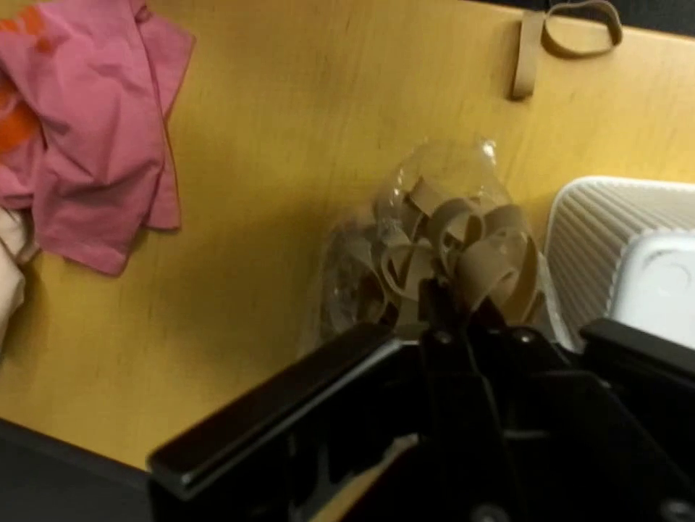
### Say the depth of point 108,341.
50.6 centimetres.

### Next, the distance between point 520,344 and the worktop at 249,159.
34.7 centimetres.

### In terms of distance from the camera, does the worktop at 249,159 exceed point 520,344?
Yep.

